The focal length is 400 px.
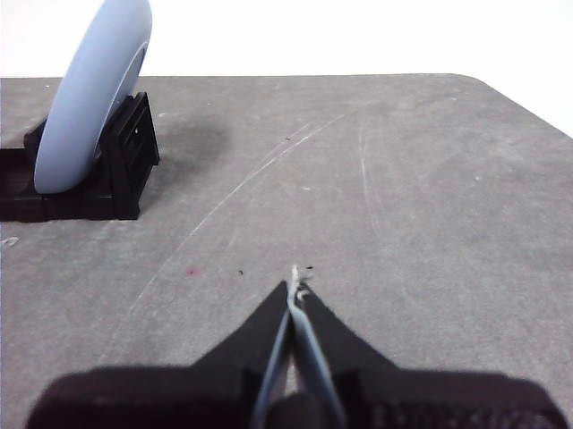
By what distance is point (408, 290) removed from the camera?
29.4 centimetres

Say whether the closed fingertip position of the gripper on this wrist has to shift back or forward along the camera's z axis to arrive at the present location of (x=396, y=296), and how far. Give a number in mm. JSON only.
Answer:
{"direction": "forward", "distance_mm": 155}

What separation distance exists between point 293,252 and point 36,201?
22.0 cm

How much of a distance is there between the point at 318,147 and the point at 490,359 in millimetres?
310

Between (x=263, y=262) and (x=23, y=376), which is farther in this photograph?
(x=263, y=262)

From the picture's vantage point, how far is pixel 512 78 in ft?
2.530

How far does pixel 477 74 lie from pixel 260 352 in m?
0.827

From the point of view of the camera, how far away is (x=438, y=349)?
252mm

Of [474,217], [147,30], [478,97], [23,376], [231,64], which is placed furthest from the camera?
[231,64]

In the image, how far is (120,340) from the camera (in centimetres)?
25.1

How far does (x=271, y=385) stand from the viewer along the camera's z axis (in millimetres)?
89

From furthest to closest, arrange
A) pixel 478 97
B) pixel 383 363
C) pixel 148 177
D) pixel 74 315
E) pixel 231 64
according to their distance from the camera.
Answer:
pixel 231 64 → pixel 478 97 → pixel 148 177 → pixel 74 315 → pixel 383 363

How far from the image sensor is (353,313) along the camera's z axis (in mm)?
274

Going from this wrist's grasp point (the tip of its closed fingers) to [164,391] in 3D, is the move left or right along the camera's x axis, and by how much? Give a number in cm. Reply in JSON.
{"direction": "left", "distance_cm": 1.7}

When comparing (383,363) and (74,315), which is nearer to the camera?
(383,363)

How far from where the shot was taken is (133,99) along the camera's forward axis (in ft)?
1.248

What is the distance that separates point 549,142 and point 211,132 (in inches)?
17.07

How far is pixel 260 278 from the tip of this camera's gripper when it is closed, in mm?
171

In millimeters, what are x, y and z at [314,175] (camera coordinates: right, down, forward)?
(23, -41, 435)

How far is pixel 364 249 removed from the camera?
1.086 feet

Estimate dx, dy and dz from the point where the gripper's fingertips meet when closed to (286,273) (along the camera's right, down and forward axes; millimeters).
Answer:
(-6, 20, 173)

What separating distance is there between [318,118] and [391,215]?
0.819 ft

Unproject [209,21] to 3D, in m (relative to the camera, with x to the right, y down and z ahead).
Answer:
(-0.141, -0.325, 0.683)

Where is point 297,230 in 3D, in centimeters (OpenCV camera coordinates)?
(0.4, 1.5, 35.2)

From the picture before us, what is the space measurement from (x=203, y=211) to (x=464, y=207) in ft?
0.809

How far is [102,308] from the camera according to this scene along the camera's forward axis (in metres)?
0.271
